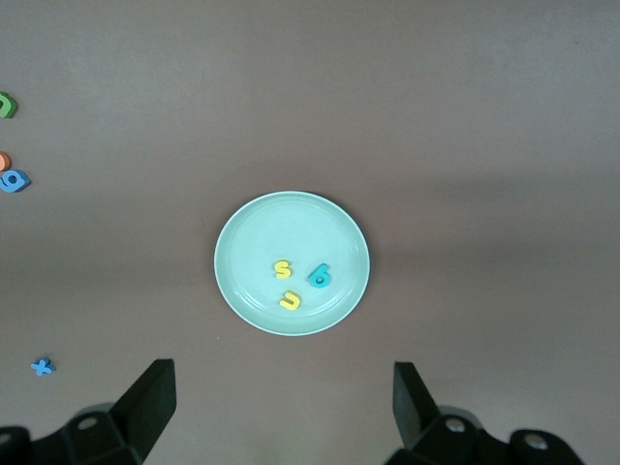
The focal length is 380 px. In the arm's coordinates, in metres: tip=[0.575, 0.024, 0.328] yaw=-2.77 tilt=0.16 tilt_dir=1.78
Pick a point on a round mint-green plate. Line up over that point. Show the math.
Round mint-green plate: pixel (300, 228)
Where the gripper would land: (307, 212)
Gap right in the image ~ -0.009 m
Gap up in the image ~ -0.021 m
Image right, in the arm's axes = (cos(yaw), sin(yaw)) = (cos(-2.77), sin(-2.77)) = (-0.932, -0.363)
Image up, in the arm's axes = (-sin(yaw), cos(yaw)) = (0.363, -0.932)
Move = gap right * image right + gap up * image up = -0.009 * (-0.932, -0.363) + (-0.021) * (0.363, -0.932) = (0.001, 0.023) m
Goal = tip + move = (0.575, 0.024) + (0.001, 0.023) = (0.576, 0.047) m
Length of the move = sqrt(0.001**2 + 0.023**2) = 0.023 m
Lined up to begin with (within 0.02 m)? 0.023 >= 0.02, so no
